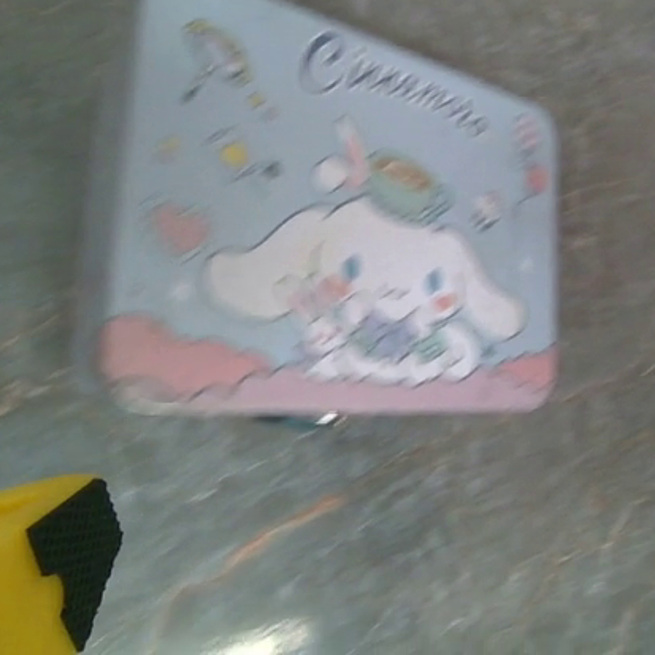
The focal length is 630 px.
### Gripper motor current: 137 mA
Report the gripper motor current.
The gripper motor current is 137 mA.

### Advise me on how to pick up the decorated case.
Grip opposite sides gently, keeping it level.

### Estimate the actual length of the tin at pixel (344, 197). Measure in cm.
18.4

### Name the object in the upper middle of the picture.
It is a pale blue case with a cartoon character on it.

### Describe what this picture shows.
A pale blue case decorated with a white long-eared cartoon character sits on a grey-green marbled surface, with part of a yellow and black gripper at the lower left.

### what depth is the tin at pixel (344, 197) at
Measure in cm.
20.6

